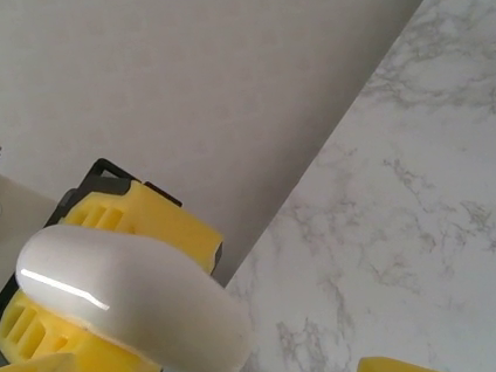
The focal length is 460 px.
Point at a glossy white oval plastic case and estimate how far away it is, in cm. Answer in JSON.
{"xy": [136, 291], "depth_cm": 8.6}
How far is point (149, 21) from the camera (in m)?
0.648
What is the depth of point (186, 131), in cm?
72.4
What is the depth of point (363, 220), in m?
0.585
